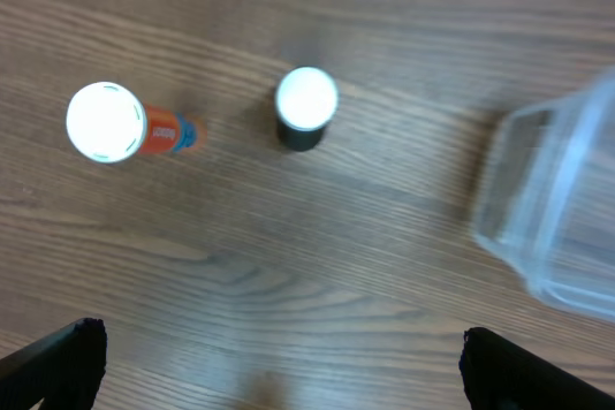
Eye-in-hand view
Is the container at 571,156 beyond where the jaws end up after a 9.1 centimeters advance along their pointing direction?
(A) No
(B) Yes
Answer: (B) Yes
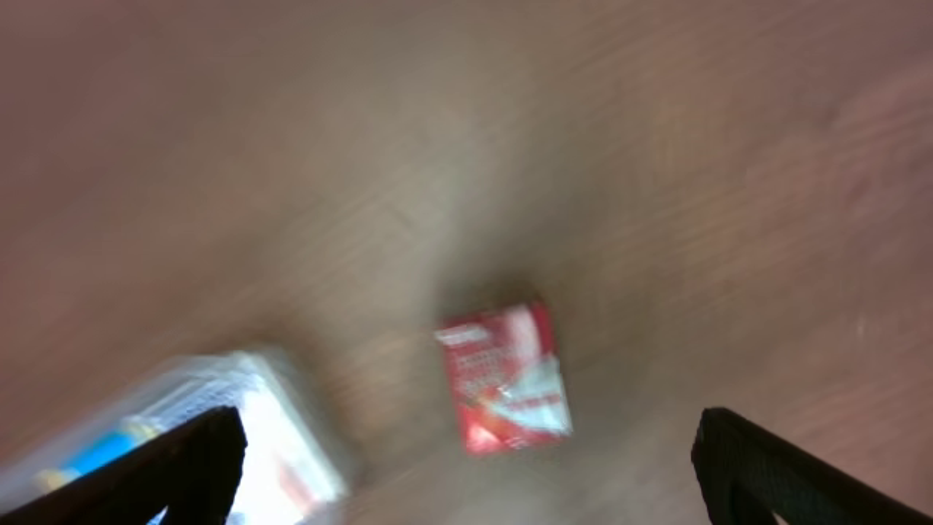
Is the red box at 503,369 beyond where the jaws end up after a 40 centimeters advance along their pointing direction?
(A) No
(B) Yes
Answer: (A) No
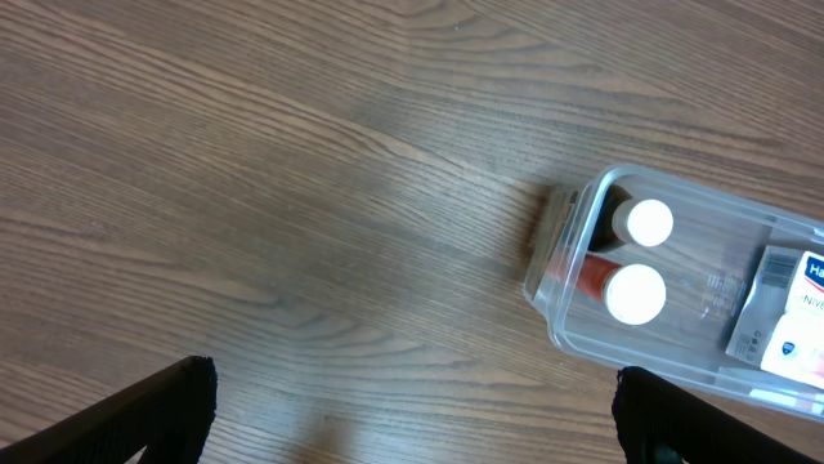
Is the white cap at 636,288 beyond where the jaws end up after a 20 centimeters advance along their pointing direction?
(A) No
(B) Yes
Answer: (A) No
